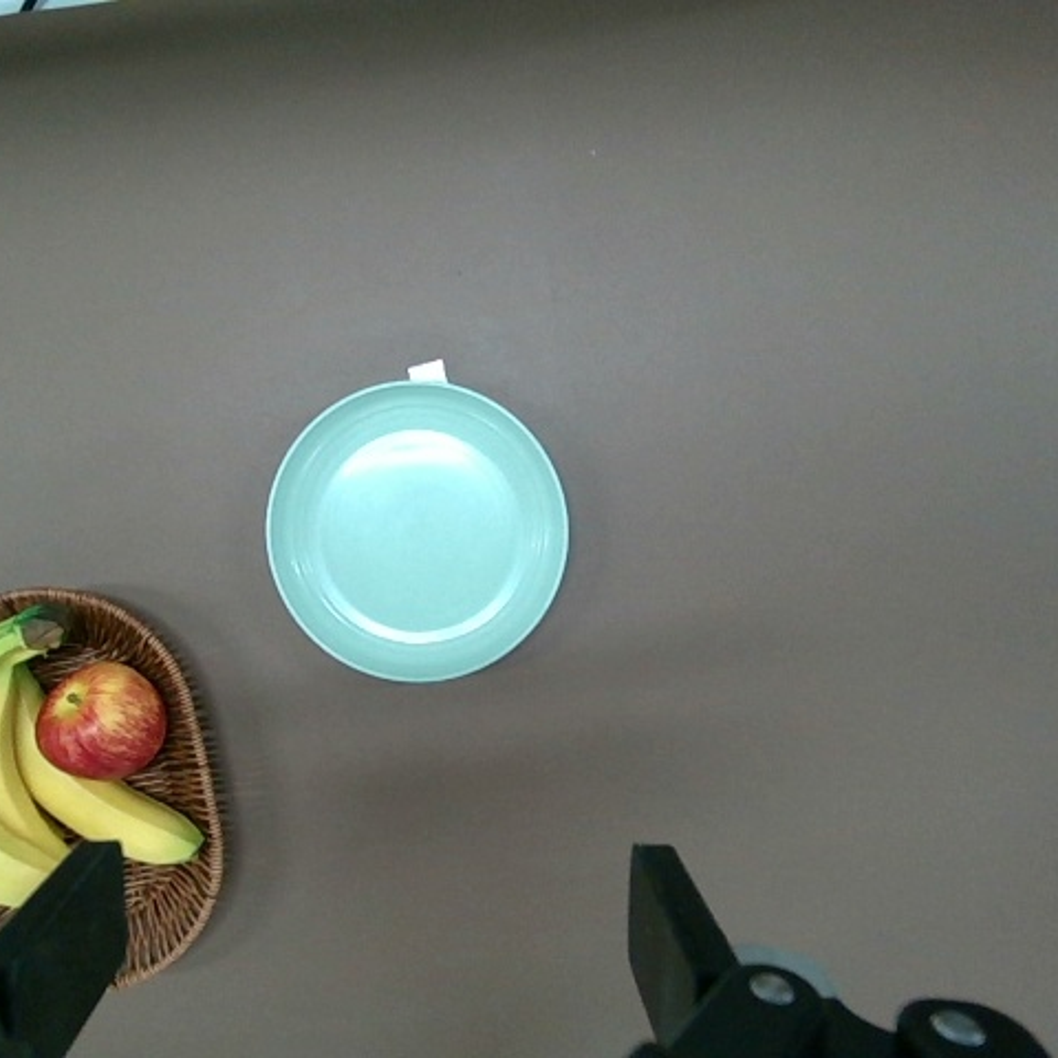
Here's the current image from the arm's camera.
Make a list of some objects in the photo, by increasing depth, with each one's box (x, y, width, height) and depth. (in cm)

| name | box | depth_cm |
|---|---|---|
| red apple | [35, 661, 133, 119] | 53.1 |
| yellow banana | [15, 666, 188, 198] | 55.8 |
| turquoise plate | [267, 381, 302, 300] | 57.7 |

